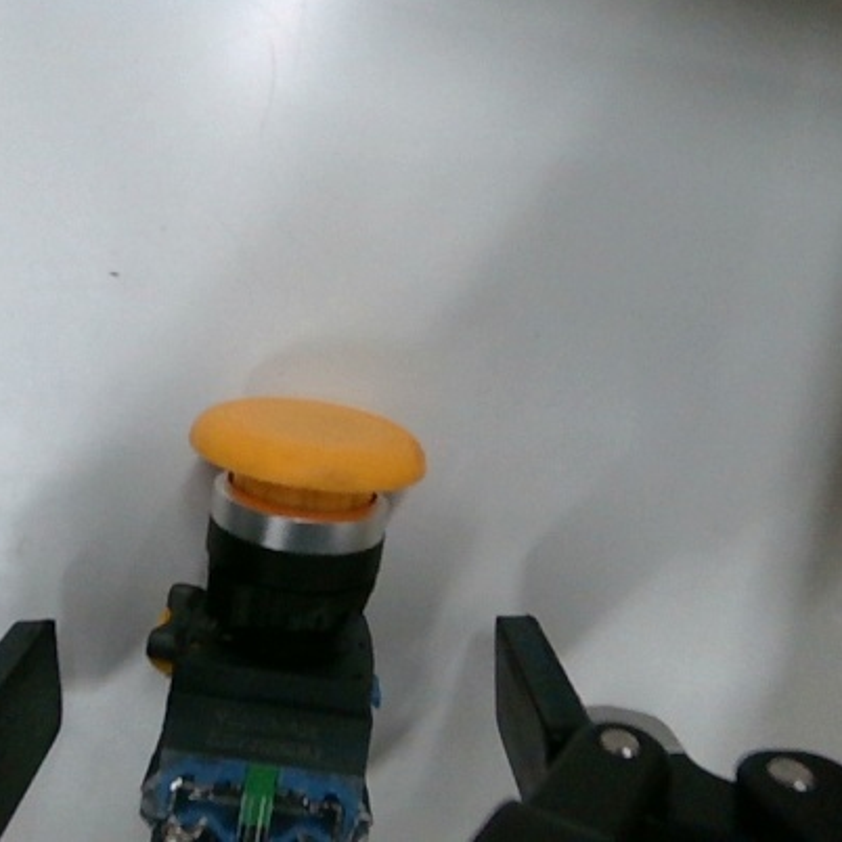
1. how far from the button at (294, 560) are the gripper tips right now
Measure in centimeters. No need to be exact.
approximately 2 cm
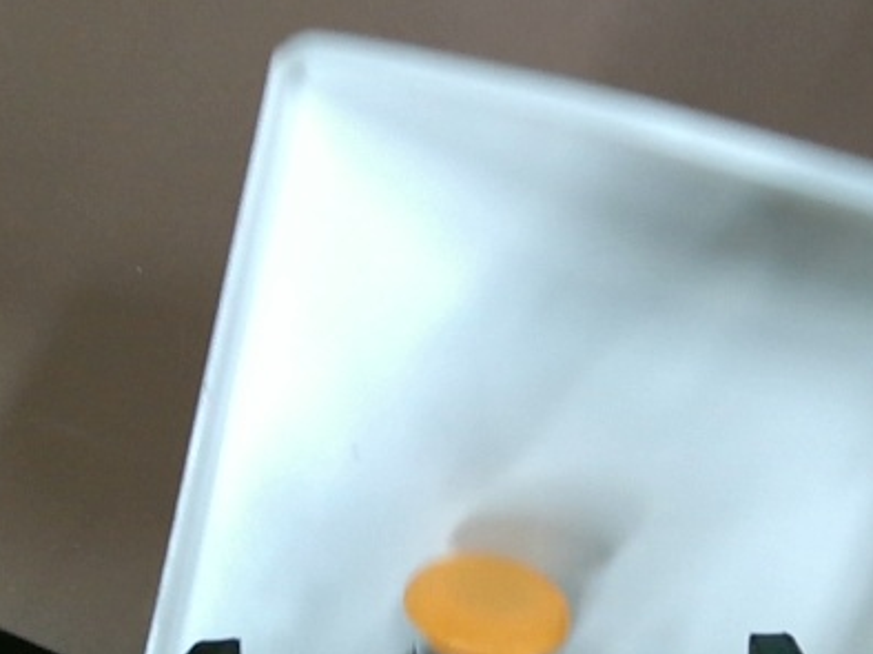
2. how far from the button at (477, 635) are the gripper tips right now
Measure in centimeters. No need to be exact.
approximately 4 cm
